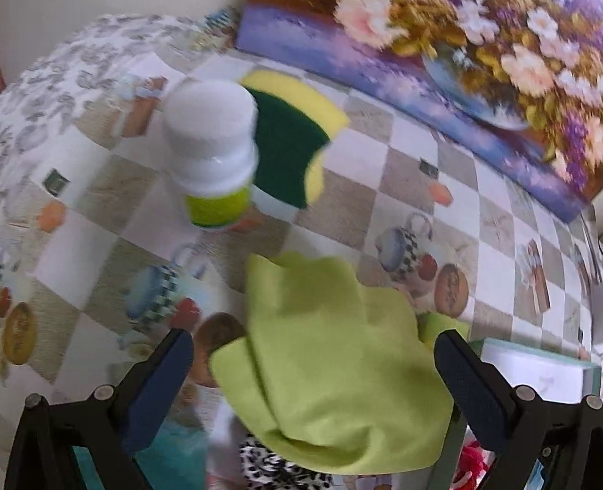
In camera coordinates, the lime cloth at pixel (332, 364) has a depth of 5.4 inches.
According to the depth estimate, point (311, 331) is 5.6 inches from the camera.
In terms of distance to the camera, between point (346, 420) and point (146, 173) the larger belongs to point (146, 173).
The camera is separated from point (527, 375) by 8.3 inches.
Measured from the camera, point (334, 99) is 12.1 inches away.
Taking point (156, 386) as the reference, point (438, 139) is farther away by 9.7 inches.
